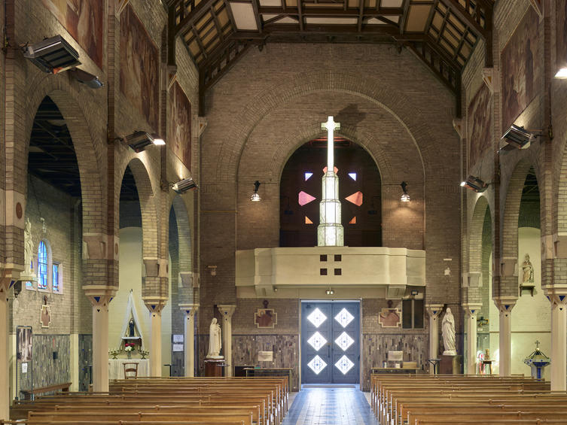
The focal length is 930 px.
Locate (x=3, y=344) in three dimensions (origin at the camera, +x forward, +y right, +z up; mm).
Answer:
(13919, -4056, -1918)

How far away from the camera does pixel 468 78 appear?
105ft

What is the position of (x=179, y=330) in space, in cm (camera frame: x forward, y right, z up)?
(3654, -399, -455)

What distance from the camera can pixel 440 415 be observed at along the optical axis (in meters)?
13.6

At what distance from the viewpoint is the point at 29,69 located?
48.0 ft

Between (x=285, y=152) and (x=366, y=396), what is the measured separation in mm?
9708

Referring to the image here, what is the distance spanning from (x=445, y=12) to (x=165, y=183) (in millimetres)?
11169

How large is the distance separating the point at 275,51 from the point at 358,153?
17.1ft

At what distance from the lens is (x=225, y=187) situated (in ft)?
114

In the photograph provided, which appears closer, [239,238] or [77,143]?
[77,143]

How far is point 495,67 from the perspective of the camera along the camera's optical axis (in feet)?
85.1

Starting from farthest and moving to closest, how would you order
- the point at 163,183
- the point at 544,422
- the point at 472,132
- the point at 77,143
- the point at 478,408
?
the point at 472,132 > the point at 163,183 > the point at 77,143 > the point at 478,408 > the point at 544,422

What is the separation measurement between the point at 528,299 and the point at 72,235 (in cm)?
1732

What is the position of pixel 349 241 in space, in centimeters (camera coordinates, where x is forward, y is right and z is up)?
(3635, 259, -114)

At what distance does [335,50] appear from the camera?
35.1 metres

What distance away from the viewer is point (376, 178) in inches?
1445

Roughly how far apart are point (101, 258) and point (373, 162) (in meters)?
18.6

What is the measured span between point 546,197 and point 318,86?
54.5 feet

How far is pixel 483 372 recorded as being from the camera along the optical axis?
34.4m

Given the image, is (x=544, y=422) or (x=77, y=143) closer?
(x=544, y=422)

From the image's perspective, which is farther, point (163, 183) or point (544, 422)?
point (163, 183)

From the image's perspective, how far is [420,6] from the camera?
31.2 m

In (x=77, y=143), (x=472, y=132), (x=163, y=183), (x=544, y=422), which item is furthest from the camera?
(x=472, y=132)
